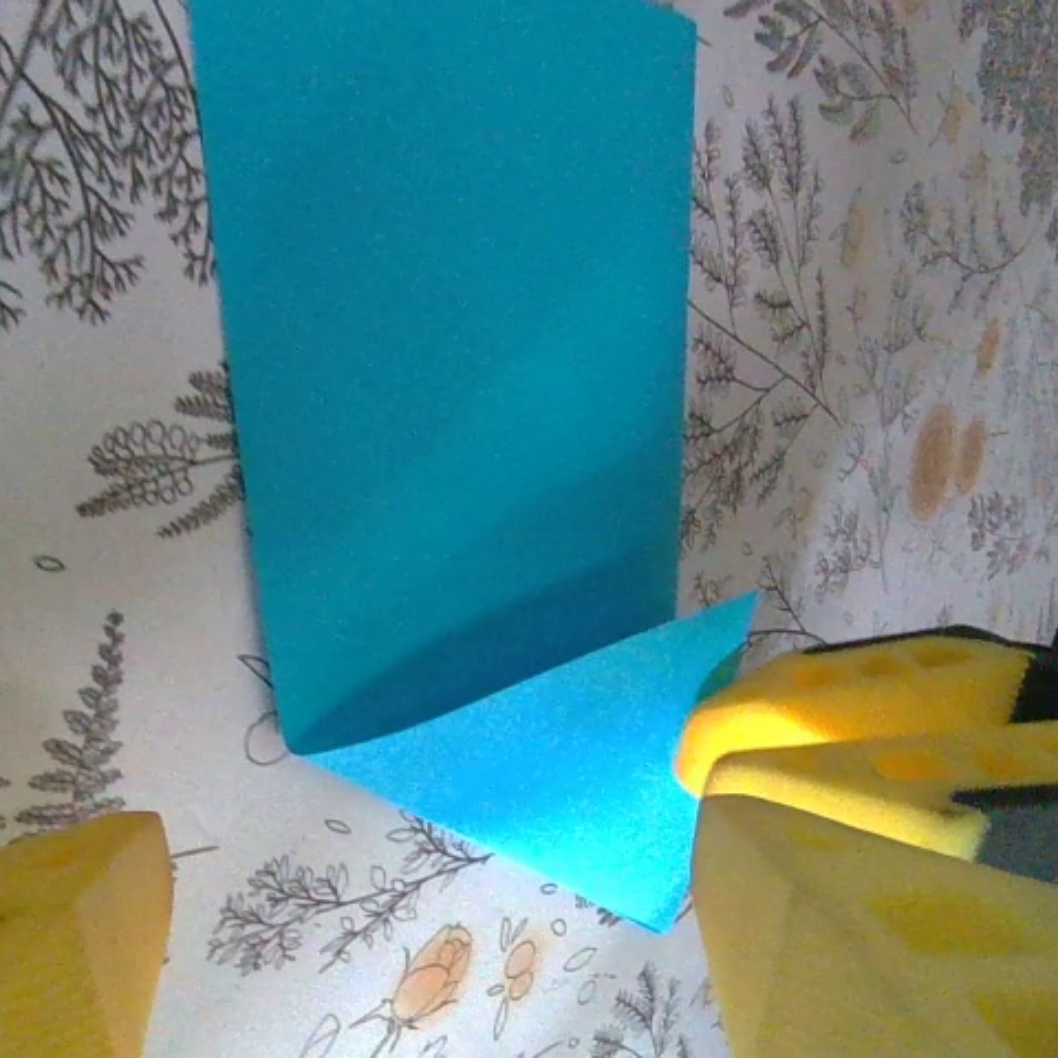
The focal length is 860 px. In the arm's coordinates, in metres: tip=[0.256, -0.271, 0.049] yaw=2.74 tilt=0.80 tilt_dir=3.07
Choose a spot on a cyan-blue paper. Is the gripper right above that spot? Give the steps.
Cyan-blue paper: pixel (448, 181)
Going straight down, the gripper lands at: (258, 746)
Error right in the image ≈ 0.035 m
Error up in the image ≈ 0.076 m
Image right, in the arm's axes = (cos(yaw), sin(yaw)) = (cos(2.74), sin(2.74)) = (-0.920, 0.391)
Image up, in the arm's axes = (-sin(yaw), cos(yaw)) = (-0.391, -0.920)
Move = error right * image right + error up * image up = 0.035 * (-0.920, 0.391) + 0.076 * (-0.391, -0.920) = (-0.062, -0.056) m
Target = tip + move = (0.256, -0.271) + (-0.062, -0.056) = (0.194, -0.327) m
Length of the move = sqrt((-0.062)^2 + (-0.056)^2) = 0.084 m
Lined up (within 0.02 m)? 0.084 >= 0.02, so no
